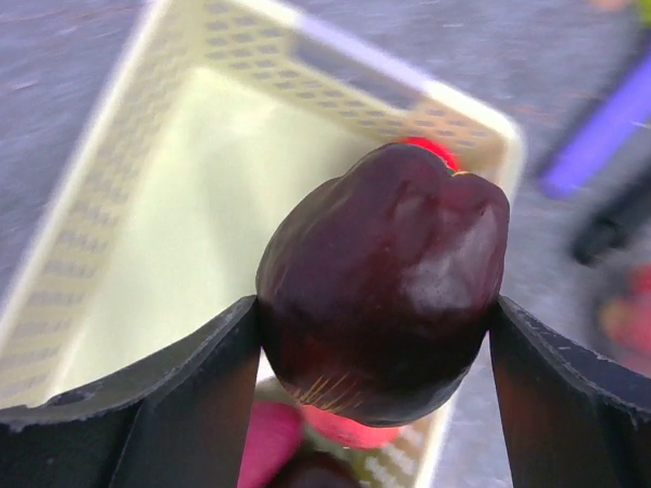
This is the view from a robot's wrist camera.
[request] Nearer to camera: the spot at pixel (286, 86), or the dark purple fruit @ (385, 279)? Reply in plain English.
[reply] The nearer one is the dark purple fruit @ (385, 279).
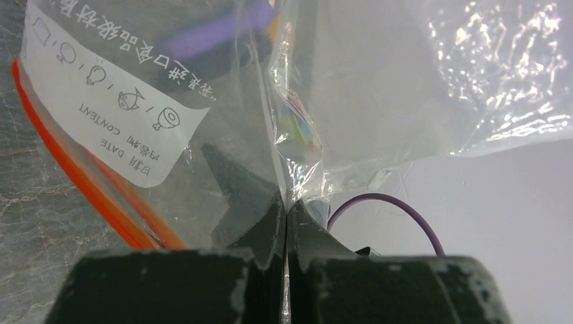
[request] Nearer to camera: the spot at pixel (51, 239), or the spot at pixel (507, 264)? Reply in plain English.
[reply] The nearer one is the spot at pixel (51, 239).
